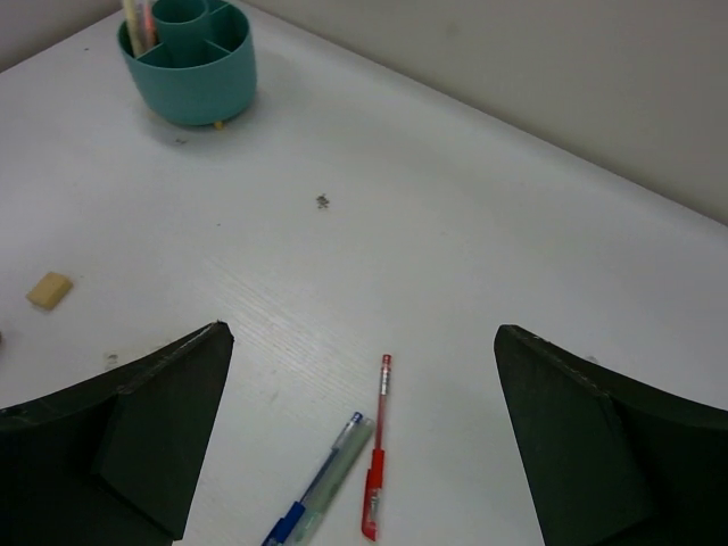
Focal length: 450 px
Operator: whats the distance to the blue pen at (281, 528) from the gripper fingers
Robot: 0.258 m
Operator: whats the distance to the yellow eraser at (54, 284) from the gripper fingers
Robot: 0.401 m
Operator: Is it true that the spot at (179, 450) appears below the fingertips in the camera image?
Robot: yes
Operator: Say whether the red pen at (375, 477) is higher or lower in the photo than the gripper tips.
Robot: lower
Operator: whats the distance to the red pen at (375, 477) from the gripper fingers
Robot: 0.250 m
